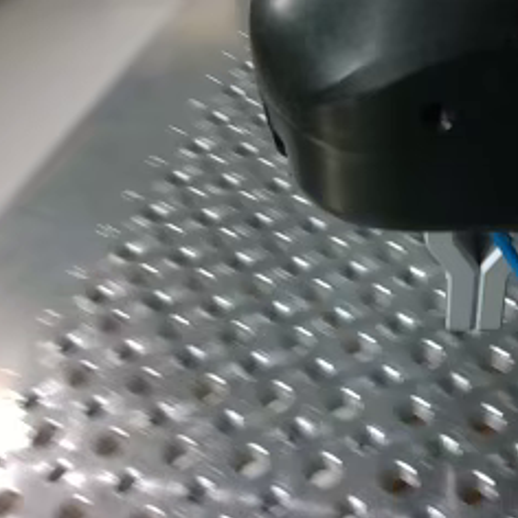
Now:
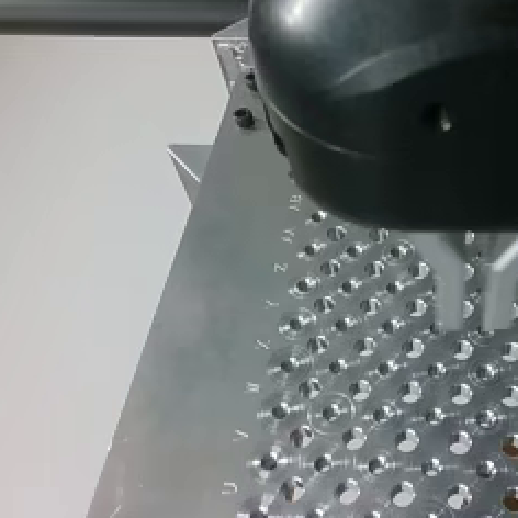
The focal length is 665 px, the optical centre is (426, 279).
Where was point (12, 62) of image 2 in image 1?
out of view
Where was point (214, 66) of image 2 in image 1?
out of view
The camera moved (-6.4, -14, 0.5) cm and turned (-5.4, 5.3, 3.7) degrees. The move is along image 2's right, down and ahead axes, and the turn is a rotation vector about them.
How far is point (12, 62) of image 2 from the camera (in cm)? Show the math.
In image 1: out of view, so can't triangulate
Depth ≈ 52.3 cm
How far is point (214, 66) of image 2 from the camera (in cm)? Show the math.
In image 1: out of view, so can't triangulate
Depth ≈ 51.1 cm
